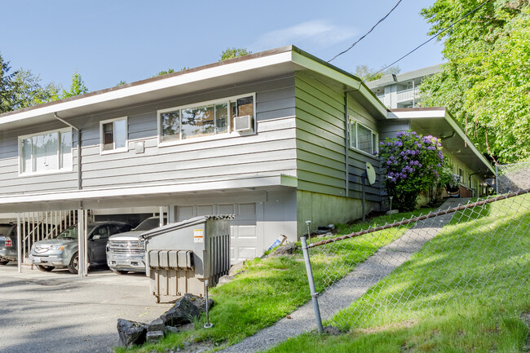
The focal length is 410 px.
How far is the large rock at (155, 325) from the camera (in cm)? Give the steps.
Edge pixels: (147, 325), (165, 325)
Actual span ≈ 21.8 cm
Apparent span = 165 − 147 = 18 px
Depth = focal length × actual span ÷ apparent span = 410 × 21.8 ÷ 18 = 496.6 cm
